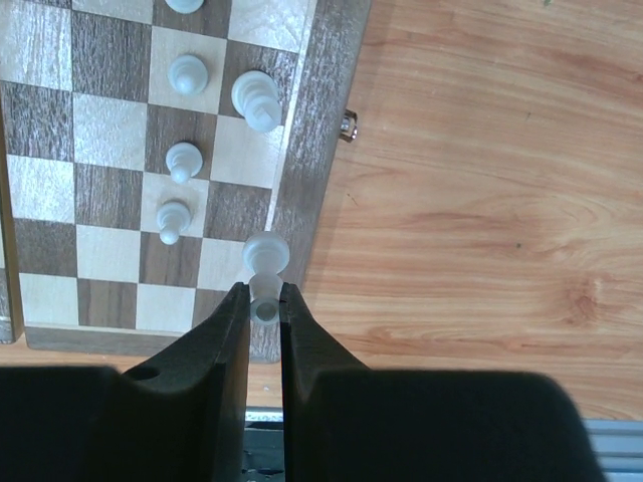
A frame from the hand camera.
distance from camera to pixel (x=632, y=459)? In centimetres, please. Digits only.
42.0
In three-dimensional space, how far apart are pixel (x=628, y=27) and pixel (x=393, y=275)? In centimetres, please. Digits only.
17.3
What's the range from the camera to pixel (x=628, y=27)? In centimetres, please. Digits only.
22.5
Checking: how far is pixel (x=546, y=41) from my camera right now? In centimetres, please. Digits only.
22.1
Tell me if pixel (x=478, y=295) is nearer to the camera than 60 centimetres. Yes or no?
yes
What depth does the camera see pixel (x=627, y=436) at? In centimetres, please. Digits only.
40.1
